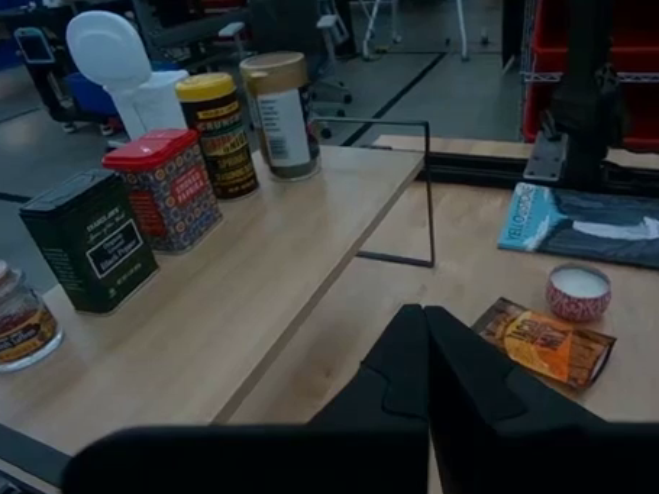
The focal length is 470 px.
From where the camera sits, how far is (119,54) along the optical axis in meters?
2.290

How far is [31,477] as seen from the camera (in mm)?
236

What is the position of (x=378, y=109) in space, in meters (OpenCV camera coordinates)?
(0.368, -1.008, 3.422)

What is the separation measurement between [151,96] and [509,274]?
7.694 feet

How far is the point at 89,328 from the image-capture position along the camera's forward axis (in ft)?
1.075

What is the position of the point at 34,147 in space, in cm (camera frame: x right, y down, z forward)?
(-215.4, -73.5, 369.9)

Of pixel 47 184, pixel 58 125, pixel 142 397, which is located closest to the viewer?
pixel 142 397

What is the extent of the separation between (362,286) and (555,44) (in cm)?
170.1

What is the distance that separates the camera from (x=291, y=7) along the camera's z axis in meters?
3.048

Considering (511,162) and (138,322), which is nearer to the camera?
(138,322)

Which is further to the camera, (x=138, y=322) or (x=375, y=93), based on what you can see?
(x=375, y=93)

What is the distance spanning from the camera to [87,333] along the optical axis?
1.058 ft

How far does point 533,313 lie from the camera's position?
453 mm

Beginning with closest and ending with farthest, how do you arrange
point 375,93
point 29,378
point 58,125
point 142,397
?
point 142,397 < point 29,378 < point 375,93 < point 58,125

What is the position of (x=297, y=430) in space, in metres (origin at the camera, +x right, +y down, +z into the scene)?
(-0.002, 0.014, 0.037)

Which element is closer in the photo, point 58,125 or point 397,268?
point 397,268

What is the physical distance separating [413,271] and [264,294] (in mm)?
271

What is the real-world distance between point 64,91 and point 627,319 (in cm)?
397.5

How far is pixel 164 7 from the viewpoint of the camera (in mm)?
3387

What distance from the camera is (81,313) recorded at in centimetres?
34.0

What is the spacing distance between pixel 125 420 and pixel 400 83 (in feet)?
12.977

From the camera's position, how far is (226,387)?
0.265 m

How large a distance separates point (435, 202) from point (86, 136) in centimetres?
371.4
